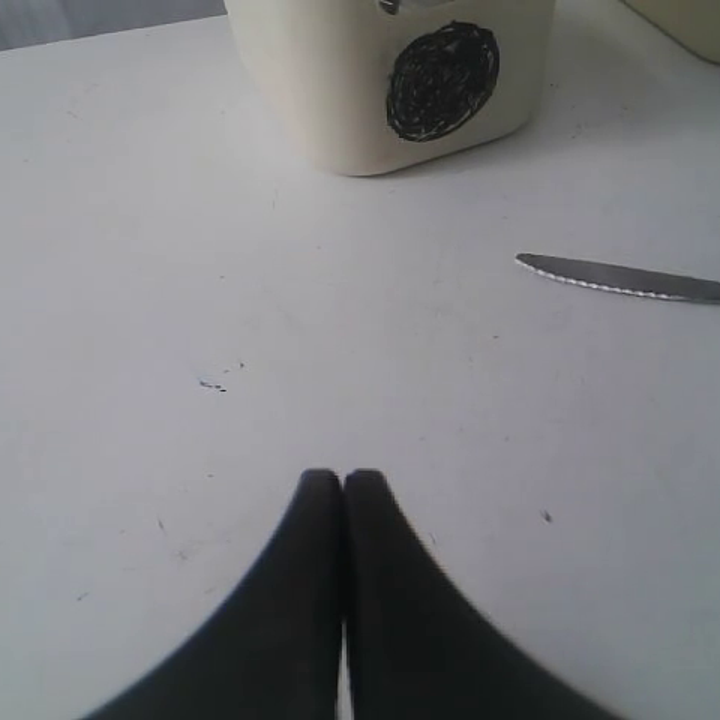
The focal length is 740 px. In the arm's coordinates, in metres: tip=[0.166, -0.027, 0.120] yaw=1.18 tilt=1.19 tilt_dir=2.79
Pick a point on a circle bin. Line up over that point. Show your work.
Circle bin: pixel (387, 77)
Where the gripper would land: below the image
Error right in the image ≈ 0.020 m
Error up in the image ≈ 0.290 m
Image right, in the arm's axes = (cos(yaw), sin(yaw)) = (cos(1.18), sin(1.18)) = (0.381, 0.925)
Image up, in the arm's axes = (-sin(yaw), cos(yaw)) = (-0.925, 0.381)
Move = error right · image right + error up · image up = 0.020 · (0.381, 0.925) + 0.290 · (-0.925, 0.381) = (-0.261, 0.129) m
Goal = tip + move = (0.166, -0.027) + (-0.261, 0.129) = (-0.095, 0.102) m
Distance to move = √((-0.261)² + 0.129²) = 0.291 m
Lined up before the move (within 0.02 m)? 0.291 ≥ 0.02, so no
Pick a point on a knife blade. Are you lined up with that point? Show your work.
Knife blade: pixel (665, 284)
Where the gripper would land: below the image
Error right in the image ≈ 0.137 m
Error up in the image ≈ 0.190 m
Image right, in the arm's axes = (cos(yaw), sin(yaw)) = (cos(1.18), sin(1.18)) = (0.381, 0.925)
Image up, in the arm's axes = (-sin(yaw), cos(yaw)) = (-0.925, 0.381)
Move = error right · image right + error up · image up = 0.137 · (0.381, 0.925) + 0.190 · (-0.925, 0.381) = (-0.124, 0.199) m
Goal = tip + move = (0.166, -0.027) + (-0.124, 0.199) = (0.042, 0.172) m
Distance to move = √((-0.124)² + 0.199²) = 0.234 m
Lined up (within 0.02 m)? 0.234 ≥ 0.02, so no
